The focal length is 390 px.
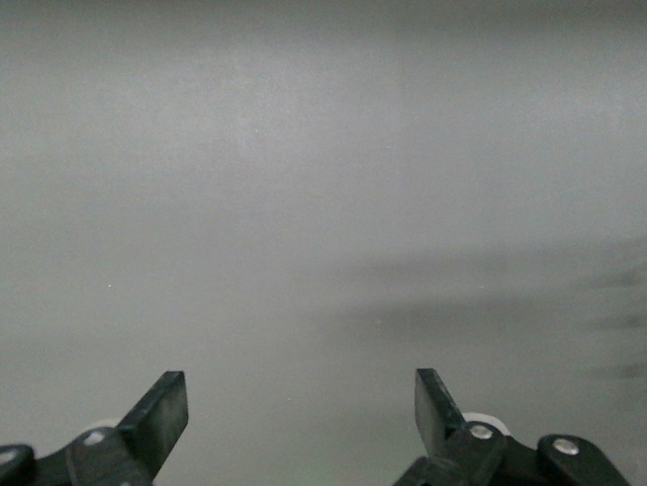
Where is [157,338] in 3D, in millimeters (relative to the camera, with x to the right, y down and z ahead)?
(-255, 137, 587)

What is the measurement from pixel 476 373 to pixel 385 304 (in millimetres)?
178

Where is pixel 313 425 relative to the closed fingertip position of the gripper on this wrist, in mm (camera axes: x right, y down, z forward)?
(-10, 216, 446)

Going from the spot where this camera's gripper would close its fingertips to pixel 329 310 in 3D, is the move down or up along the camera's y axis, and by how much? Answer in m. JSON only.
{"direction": "down", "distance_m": 0.030}

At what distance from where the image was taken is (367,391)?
1.961 ft

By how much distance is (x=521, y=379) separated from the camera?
59.0cm

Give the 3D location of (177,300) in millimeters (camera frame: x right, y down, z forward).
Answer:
(-220, 78, 576)

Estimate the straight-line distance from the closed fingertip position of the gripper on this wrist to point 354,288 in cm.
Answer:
40.7

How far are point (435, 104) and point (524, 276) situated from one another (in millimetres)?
274

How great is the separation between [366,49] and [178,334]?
482 millimetres

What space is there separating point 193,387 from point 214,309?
13.3 centimetres

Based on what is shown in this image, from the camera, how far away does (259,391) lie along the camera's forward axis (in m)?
0.601

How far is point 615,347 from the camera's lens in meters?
0.579

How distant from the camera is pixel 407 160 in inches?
20.99

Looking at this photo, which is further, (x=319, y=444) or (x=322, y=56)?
(x=319, y=444)

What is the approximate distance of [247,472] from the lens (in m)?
0.628

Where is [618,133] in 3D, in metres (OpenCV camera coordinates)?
(0.392, -0.153, 0.522)

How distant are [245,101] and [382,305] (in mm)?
341

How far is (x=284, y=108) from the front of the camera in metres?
0.523

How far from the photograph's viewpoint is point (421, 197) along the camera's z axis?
542 mm

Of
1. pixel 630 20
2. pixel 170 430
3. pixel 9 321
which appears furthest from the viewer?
pixel 9 321

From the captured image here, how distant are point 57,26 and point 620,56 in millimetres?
733

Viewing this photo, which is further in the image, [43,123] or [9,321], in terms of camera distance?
[9,321]

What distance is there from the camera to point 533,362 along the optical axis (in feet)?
1.919

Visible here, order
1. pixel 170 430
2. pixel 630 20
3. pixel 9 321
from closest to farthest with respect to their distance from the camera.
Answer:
1. pixel 170 430
2. pixel 630 20
3. pixel 9 321

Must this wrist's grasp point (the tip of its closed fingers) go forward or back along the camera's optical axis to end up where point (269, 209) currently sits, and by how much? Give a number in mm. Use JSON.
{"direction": "forward", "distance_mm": 384}

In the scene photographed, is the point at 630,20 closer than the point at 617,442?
Yes
